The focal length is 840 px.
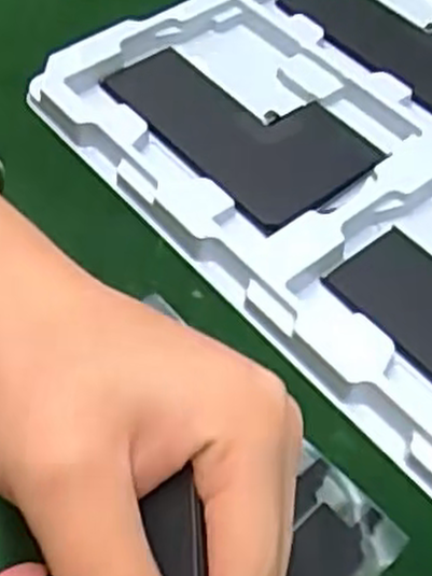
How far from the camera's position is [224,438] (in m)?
0.172

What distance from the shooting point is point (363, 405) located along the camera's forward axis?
0.889ft

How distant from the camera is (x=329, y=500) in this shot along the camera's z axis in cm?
25.7

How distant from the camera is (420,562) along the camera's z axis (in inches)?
9.78

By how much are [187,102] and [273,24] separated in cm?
6.3

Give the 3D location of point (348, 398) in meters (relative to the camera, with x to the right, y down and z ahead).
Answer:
(0.043, 0.035, 0.273)

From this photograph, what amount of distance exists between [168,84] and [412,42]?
0.116 metres

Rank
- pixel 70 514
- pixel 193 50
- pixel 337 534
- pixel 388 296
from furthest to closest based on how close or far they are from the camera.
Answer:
pixel 193 50 > pixel 388 296 > pixel 337 534 > pixel 70 514

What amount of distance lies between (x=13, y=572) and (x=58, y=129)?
0.636ft

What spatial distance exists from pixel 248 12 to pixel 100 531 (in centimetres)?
28.4

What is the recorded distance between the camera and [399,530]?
10.02 inches

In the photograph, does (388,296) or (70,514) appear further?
(388,296)

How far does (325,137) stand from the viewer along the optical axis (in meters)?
0.344

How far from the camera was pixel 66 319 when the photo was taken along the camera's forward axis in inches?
7.47

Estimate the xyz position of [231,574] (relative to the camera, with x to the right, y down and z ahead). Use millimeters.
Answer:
(3, 57, 172)

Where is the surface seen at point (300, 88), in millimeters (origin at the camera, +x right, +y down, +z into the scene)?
(36, -86, 355)

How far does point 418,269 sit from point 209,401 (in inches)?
5.99

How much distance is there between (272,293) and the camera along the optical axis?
287mm

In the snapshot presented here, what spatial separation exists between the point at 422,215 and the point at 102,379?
18.5 cm

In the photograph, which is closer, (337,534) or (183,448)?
(183,448)

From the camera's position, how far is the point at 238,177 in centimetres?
32.2

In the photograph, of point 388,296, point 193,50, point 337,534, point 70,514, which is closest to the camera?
point 70,514

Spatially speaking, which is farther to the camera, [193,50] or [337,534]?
[193,50]
